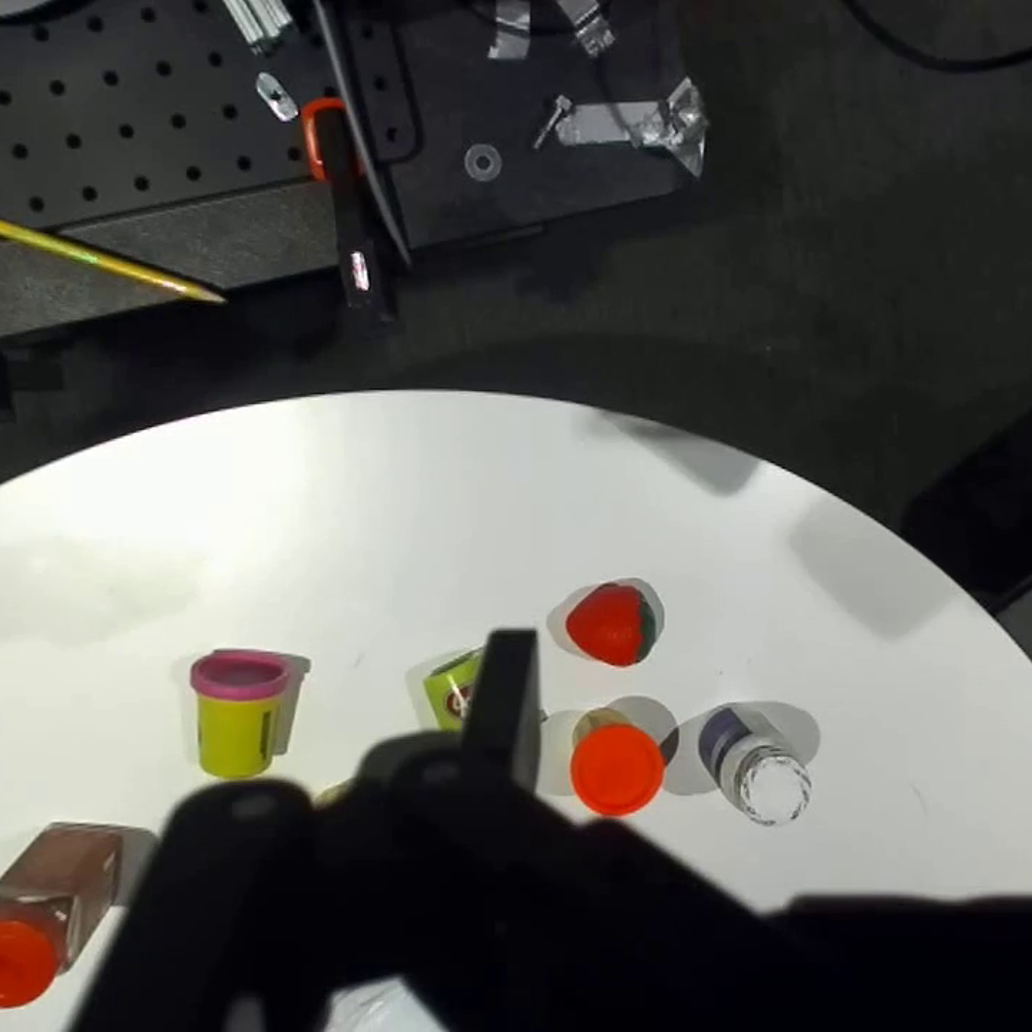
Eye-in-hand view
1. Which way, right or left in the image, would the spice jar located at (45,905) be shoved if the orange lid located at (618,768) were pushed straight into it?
Left
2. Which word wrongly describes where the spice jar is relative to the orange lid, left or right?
Right
